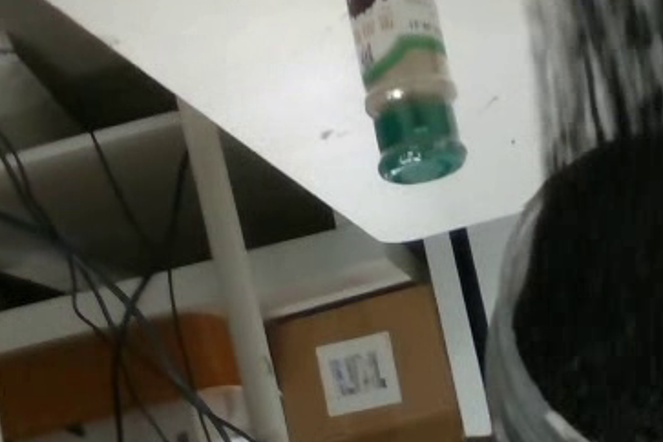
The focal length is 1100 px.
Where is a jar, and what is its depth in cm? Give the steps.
Pixel: (393, 17)
Endpoints: (359, 54), (443, 37)
Size in the image = √((443 − 359)² + (54 − 37)²) = 86 px
True size ≈ 3.5 cm
Depth = focal length × true size ÷ size in the image = 1100 × 3.5 ÷ 86 = 44.8 cm
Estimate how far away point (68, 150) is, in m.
1.40
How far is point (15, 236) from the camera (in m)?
1.60
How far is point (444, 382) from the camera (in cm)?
140.6
